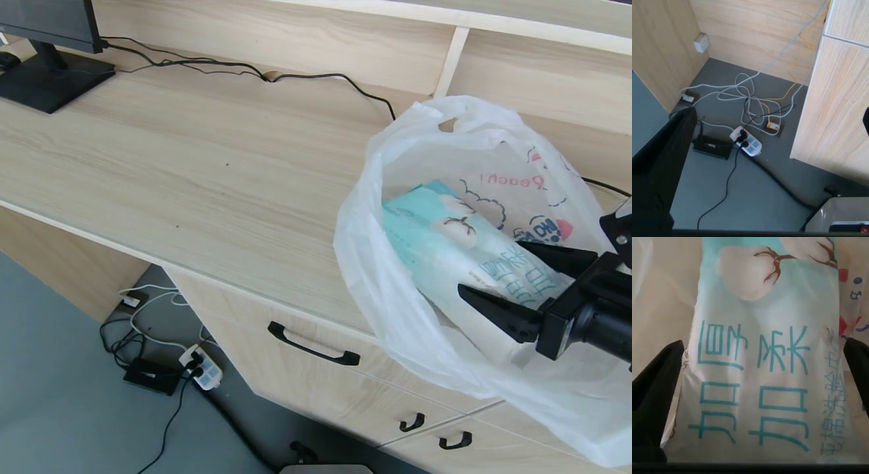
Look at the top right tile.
**Question:** What is the depth value of the white plug strip at (750, 140)? No need to be exact.
**Answer:** roughly 107 centimeters

**Question:** Along the camera's viewing axis, how much farther is the spot at pixel (766, 87) than the spot at pixel (718, 216)? No need to be exact.
**Answer:** roughly 28 centimeters

**Question:** Which is closer to where the photo was taken from, the spot at pixel (726, 107) or the spot at pixel (781, 171)?
**Answer:** the spot at pixel (781, 171)

**Question:** camera to the spot at pixel (704, 194) distance pls
No need to be exact.
**Answer:** roughly 98 centimeters

**Question:** depth from camera for the spot at pixel (777, 72)
No need to be exact.
**Answer:** roughly 120 centimeters

**Question:** Camera distance of the spot at pixel (789, 138)? No need to be exact.
**Answer:** roughly 108 centimeters

